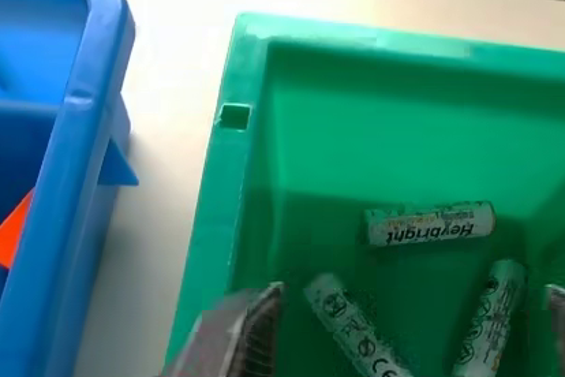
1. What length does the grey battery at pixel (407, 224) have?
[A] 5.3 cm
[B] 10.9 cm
A
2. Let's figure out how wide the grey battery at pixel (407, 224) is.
1.4 cm
